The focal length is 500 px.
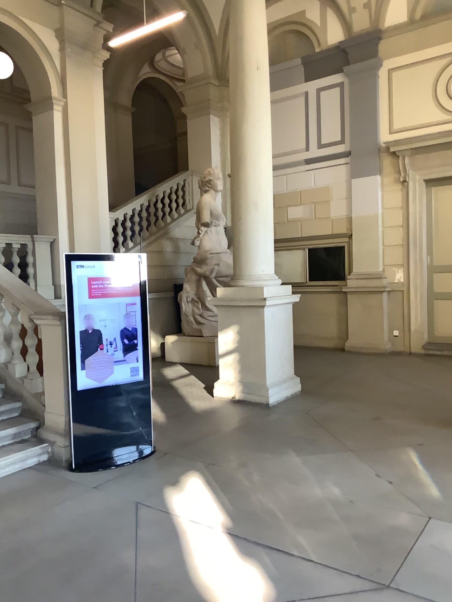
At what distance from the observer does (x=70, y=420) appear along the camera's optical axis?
424 centimetres

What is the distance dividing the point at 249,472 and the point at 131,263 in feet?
6.88

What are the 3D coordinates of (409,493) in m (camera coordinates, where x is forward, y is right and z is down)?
(3.46, 1.28, 1.38)

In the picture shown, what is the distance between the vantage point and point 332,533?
2.98m

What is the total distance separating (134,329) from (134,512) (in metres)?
1.71

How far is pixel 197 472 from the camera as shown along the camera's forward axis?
3965mm

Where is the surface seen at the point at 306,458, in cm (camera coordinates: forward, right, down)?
(419, 68, 138)

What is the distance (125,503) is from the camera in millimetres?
3471

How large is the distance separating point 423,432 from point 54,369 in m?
3.46

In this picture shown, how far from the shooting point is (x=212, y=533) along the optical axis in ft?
9.92

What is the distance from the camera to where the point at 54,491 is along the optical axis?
371 centimetres

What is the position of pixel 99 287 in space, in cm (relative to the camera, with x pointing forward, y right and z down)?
(438, -111, -7)

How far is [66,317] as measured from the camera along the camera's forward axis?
14.4ft

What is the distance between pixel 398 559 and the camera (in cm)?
271

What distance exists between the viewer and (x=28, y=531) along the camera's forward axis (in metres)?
3.12

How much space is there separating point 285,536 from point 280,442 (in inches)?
65.8
